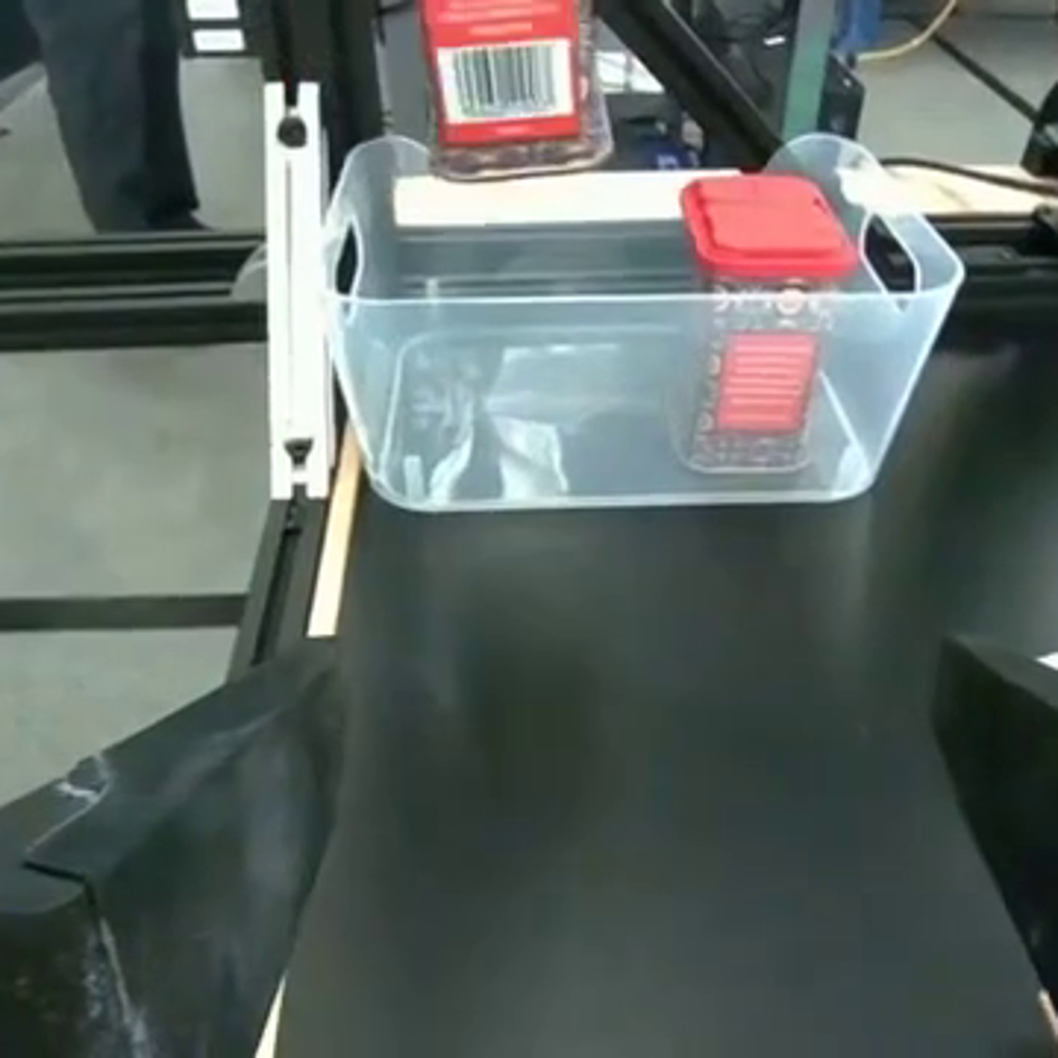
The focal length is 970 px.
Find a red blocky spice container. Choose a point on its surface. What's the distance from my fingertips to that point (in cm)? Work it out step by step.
Where the fingertips would meet: pixel (664, 685), depth ~ 10.9 cm
Red blocky spice container: pixel (777, 254), depth ~ 29.0 cm
Ahead = object depth - fingertip depth = 29.0 - 10.9 = 18.1 cm
Right of the fingertips ~ 5.2 cm
Down from the fingertips ~ -9.9 cm
Total distance = sqrt(ahead**2 + right**2 + down**2) = sqrt(18.1**2 + 5.2**2 + (-9.9)**2) = 21.3 cm
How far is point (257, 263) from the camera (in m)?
0.40
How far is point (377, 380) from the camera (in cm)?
29.0
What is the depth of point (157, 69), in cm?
183.8
